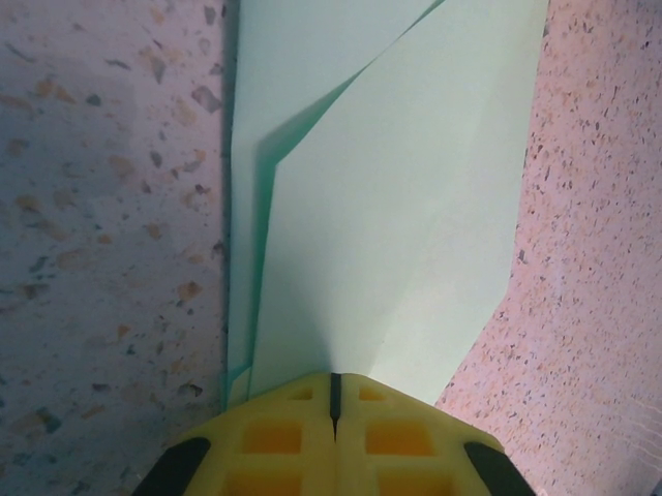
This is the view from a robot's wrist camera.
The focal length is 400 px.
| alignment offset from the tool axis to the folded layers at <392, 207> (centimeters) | right 1.3, up 3.7 |
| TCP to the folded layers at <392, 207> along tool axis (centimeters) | 2.4 |
